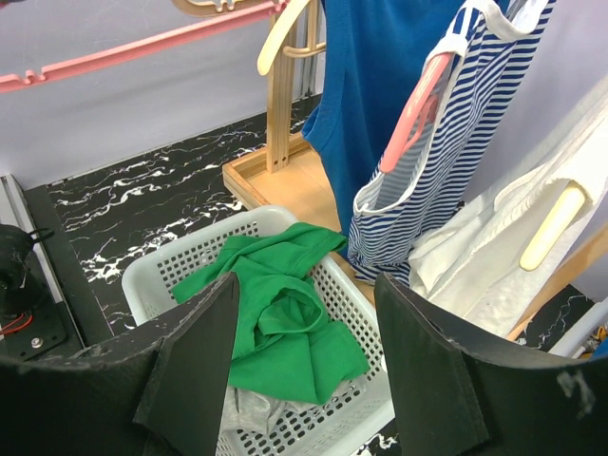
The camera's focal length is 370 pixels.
<question>How much reach is still needed along the approach axis to get level with the striped cloth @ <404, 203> in inches? Tell me briefly.</question>
<answer>It's 7.2 in.</answer>
<question>How far must I push the gripper forward so the fingertips line up with the plain blue garment @ <381, 40> in inches? Tell me briefly.</question>
<answer>About 12.6 in.</answer>
<question>need to line the fingers up with the plain blue garment @ <381, 40>, which way, left or right? Tell me briefly.</question>
<answer>Right, judging by the image.</answer>
